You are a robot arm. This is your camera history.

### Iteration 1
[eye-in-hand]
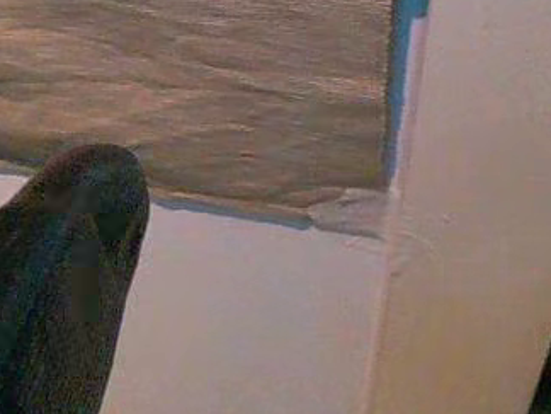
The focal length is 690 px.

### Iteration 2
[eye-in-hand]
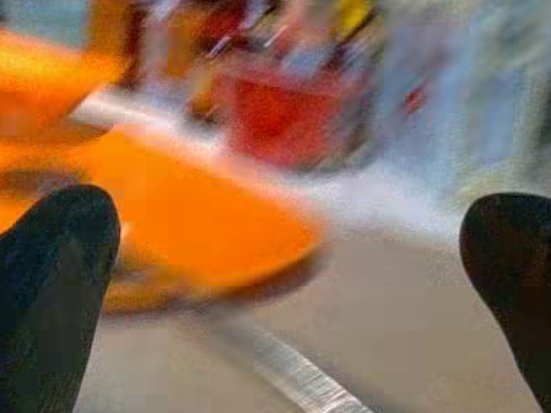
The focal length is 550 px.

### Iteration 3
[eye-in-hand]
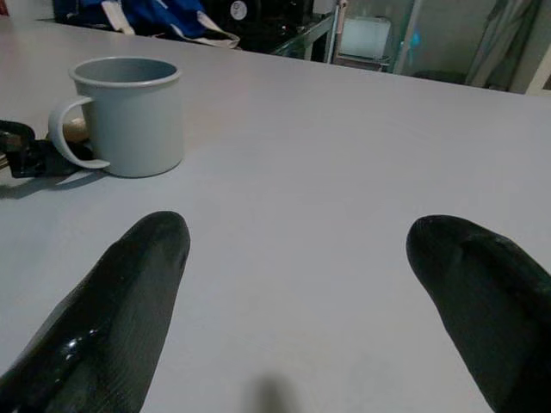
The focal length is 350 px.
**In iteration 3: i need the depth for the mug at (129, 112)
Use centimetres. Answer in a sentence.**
The range from the camera to the mug at (129, 112) is 26 cm.

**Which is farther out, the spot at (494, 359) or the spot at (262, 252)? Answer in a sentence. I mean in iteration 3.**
Of the spot at (494, 359) and the spot at (262, 252), the one farther from the camera is the spot at (262, 252).

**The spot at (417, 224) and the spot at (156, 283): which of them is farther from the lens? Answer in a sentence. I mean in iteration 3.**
Of the pair the spot at (417, 224) and the spot at (156, 283), the one farther out is the spot at (417, 224).

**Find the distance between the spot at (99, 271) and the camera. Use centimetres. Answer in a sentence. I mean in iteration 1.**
The range from the camera to the spot at (99, 271) is 8 cm.

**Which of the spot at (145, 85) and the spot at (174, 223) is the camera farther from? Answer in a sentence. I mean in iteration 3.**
Between the spot at (145, 85) and the spot at (174, 223), the greater distance from the camera belongs to the spot at (145, 85).

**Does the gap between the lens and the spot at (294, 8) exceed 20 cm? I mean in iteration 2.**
Yes.

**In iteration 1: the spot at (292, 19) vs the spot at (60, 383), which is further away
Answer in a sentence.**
Measured from the camera, the farther of the spot at (292, 19) and the spot at (60, 383) is the spot at (292, 19).

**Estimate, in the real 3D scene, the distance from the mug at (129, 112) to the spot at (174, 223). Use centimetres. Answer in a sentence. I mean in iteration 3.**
The Euclidean distance from the mug at (129, 112) to the spot at (174, 223) measures 20 cm.

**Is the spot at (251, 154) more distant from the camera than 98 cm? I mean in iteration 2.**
No.

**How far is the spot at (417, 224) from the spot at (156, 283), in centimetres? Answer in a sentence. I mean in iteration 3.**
The distance from the spot at (417, 224) to the spot at (156, 283) is 7 cm.

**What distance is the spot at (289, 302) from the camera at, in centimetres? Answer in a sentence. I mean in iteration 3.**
The photo places the spot at (289, 302) at a depth of 19 cm.

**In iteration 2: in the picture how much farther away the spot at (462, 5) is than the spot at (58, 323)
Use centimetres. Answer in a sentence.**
The additional distance from the camera to the spot at (462, 5), beyond the spot at (58, 323), is 34 cm.

